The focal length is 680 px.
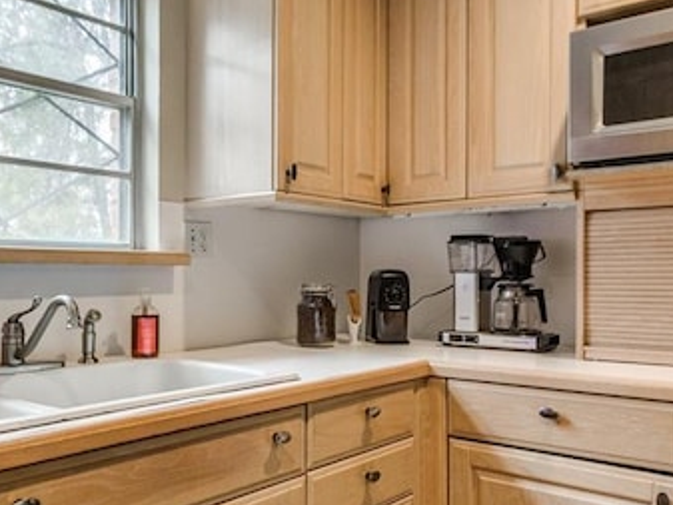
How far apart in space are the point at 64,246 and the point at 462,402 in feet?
3.89

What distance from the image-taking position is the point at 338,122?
7.10 feet

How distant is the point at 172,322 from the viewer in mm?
2087

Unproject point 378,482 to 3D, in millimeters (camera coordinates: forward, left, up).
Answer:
(1710, -108, -592)

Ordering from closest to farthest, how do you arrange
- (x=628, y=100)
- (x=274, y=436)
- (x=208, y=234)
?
1. (x=274, y=436)
2. (x=628, y=100)
3. (x=208, y=234)

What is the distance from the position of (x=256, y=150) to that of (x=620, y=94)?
3.28 feet

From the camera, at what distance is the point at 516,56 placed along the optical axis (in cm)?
209

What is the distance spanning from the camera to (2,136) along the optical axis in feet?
5.92

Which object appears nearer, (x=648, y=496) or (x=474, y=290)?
(x=648, y=496)

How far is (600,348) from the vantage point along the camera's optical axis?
198 centimetres

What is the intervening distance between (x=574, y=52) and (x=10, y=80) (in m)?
1.51

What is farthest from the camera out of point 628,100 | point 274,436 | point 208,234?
point 208,234

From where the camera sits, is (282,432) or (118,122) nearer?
(282,432)

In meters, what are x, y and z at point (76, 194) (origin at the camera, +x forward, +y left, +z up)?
(1.97, 0.75, 0.17)

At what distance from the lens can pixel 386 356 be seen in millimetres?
1972

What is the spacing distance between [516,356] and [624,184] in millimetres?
580

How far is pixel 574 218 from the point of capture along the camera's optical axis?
2.23 m

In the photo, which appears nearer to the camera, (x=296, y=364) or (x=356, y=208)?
(x=296, y=364)

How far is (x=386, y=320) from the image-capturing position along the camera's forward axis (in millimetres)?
2308

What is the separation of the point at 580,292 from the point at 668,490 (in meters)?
0.67

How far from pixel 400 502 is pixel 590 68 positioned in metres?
1.27

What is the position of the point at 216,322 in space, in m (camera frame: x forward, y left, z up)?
(2.23, 0.40, -0.23)

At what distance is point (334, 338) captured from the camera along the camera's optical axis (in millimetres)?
2343
